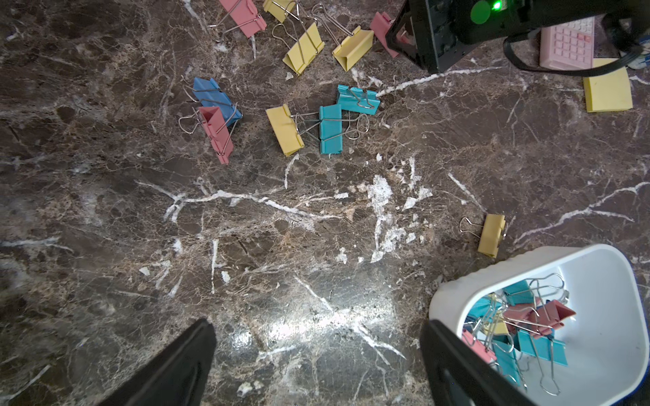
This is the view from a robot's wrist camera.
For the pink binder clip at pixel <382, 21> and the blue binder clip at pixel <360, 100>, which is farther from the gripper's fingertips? the pink binder clip
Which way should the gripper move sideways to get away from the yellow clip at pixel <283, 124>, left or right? right
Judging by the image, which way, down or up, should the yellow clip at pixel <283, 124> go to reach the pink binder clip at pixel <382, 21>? up
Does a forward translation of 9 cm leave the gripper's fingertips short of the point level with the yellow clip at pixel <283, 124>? yes
